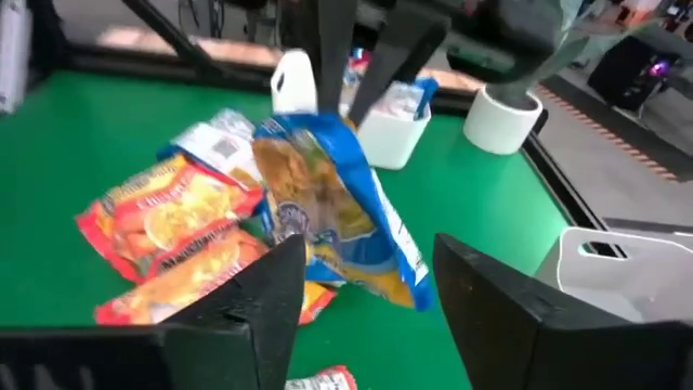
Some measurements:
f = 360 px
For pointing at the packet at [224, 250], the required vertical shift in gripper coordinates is down.
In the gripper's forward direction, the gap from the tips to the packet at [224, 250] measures 6.3 inches.
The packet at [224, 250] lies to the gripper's left.
